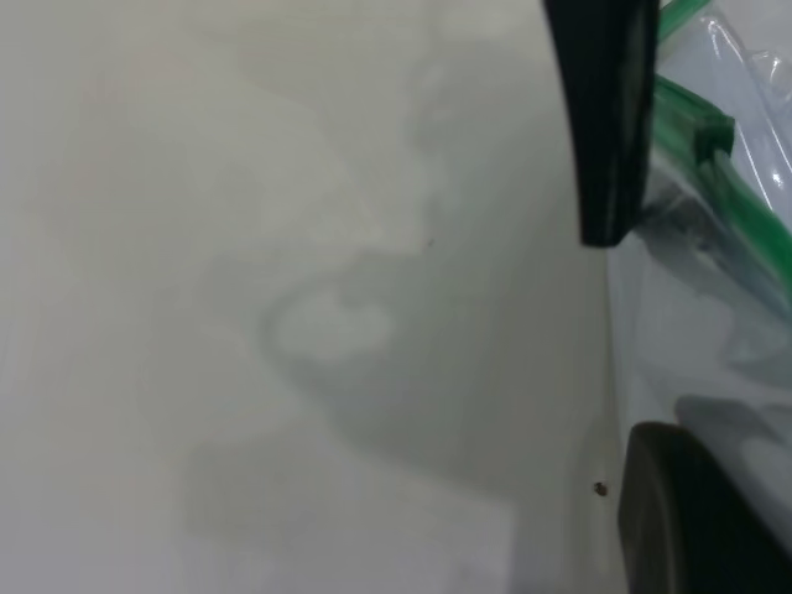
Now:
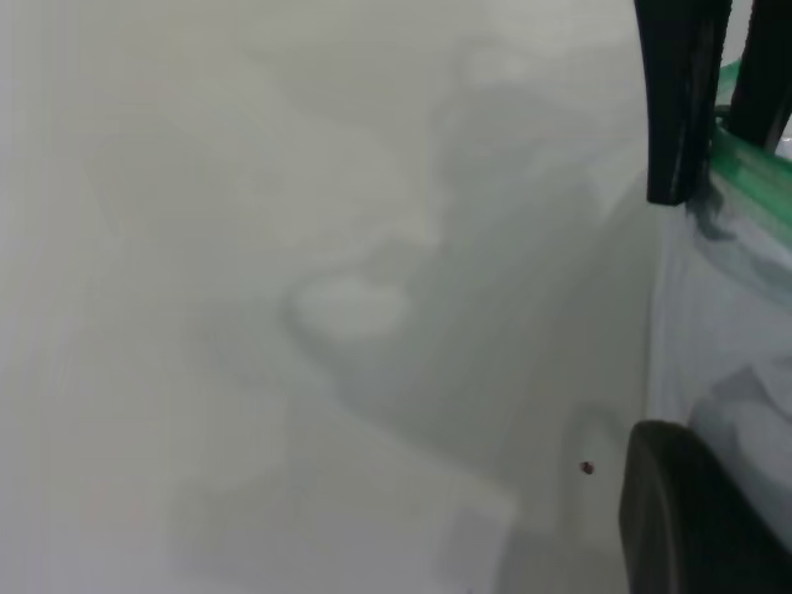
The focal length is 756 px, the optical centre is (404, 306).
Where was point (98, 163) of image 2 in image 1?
[23, 200]
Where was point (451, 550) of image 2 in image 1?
out of view
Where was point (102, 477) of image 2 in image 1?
[54, 565]
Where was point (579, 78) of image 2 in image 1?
[542, 50]
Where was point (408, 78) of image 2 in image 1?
[356, 68]
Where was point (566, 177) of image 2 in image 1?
[535, 167]
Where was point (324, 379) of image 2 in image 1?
[289, 427]
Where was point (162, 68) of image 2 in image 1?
[85, 82]
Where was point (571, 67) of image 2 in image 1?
[531, 38]
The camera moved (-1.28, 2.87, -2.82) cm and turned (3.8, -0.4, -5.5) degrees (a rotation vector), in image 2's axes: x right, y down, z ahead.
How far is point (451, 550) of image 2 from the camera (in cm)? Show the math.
Same point in image 1: out of view, so can't triangulate
Estimated depth ≈ 25.8 cm
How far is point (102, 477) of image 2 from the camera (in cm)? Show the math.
Same point in image 1: (54, 565)
Lens distortion: small
Corrected for the turn = (54, 565) rotated by (-3.8, 0.4, 5.5) degrees = (26, 586)
Parallax in y = 586 - 477 = 109 px
Pixels from centre = 586 - 306 = 280 px
Depth = (focal length · move down - pixels from centre · move ahead) / parallax = (756 · 2.87 - 280 · (-2.82)) / 109 = (2169.72 - (-789.6)) / 109 = 2959.32 / 109 = 27.1 cm
